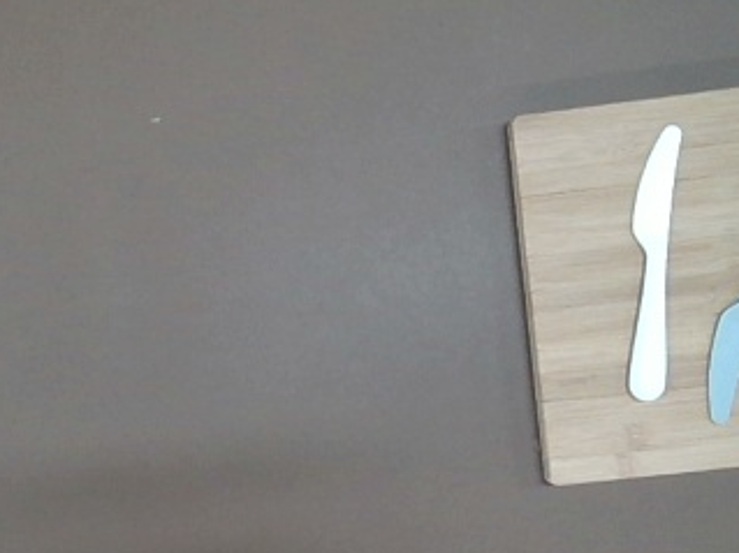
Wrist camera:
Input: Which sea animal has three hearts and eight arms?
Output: An octopus
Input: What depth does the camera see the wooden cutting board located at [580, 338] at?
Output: 0.589 m
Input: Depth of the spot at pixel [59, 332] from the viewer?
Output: 0.585 m
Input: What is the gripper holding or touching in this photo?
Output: No gripper is visible in the photo, so nothing can be seen being held or touched.
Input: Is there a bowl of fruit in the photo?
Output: No, there is no bowl of fruit in view.
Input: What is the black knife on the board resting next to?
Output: There is no black knife on the board; the whole knife in view is white, and it lies next to a partly visible light blue item.
